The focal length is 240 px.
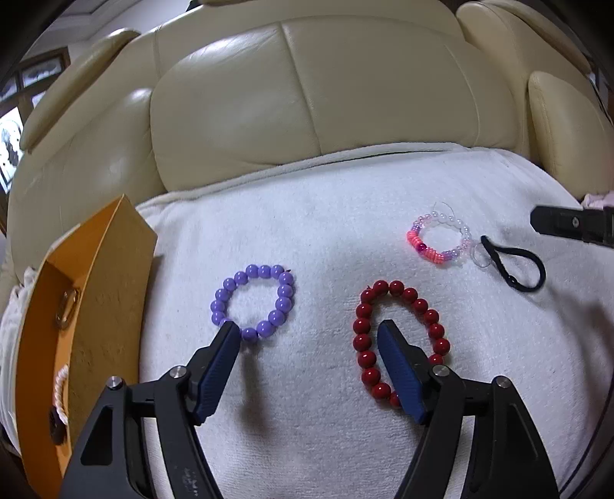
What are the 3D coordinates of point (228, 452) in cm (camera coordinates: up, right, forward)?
(-10.0, -4.1, 9.0)

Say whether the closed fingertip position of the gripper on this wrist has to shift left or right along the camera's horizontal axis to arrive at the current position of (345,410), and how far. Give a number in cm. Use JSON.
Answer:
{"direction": "right", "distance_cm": 2.0}

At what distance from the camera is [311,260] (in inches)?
6.45

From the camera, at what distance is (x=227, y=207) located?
0.241 metres

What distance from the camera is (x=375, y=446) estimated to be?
0.083 m

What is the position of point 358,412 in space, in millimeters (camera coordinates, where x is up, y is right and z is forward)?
(-72, 26, 96)

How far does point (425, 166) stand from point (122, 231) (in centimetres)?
31.7

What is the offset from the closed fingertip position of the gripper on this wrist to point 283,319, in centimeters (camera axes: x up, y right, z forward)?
(0.2, -1.3, 0.4)

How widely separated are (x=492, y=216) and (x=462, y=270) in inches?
3.42

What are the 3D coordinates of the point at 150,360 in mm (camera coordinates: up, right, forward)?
(-69, -111, 131)

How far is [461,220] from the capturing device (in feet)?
0.544

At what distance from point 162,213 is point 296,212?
196 millimetres

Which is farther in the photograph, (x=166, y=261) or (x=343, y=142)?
(x=343, y=142)

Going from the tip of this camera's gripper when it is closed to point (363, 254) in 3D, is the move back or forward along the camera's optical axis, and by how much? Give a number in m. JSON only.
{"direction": "forward", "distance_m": 0.029}

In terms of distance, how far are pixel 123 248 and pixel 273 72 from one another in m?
0.266

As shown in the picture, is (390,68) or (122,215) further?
(390,68)

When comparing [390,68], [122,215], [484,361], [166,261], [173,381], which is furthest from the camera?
[390,68]

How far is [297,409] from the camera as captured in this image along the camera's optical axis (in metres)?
0.102

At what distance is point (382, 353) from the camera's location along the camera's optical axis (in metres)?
0.105

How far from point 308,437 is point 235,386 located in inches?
1.91

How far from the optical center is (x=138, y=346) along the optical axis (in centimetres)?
13.8

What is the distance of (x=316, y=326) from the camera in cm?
13.0

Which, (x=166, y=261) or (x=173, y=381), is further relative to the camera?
(x=166, y=261)

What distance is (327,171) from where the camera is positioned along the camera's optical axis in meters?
0.253

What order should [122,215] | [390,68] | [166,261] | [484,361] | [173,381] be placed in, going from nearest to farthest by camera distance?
[173,381]
[484,361]
[122,215]
[166,261]
[390,68]

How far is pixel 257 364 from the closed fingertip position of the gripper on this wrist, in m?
0.036
